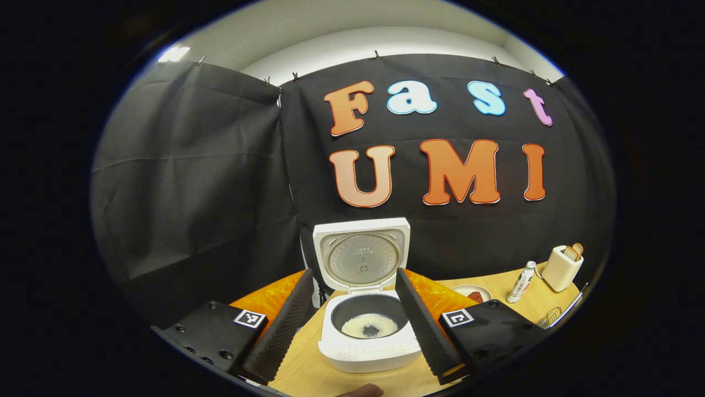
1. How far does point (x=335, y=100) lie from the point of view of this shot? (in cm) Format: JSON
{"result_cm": 83.3}
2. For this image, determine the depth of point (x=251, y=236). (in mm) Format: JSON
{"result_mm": 717}
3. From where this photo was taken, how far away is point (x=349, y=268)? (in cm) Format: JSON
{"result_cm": 45.8}
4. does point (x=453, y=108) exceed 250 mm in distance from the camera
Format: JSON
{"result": true}
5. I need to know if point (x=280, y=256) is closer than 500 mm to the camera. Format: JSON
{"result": false}
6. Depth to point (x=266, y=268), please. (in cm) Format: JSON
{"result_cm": 75.8}
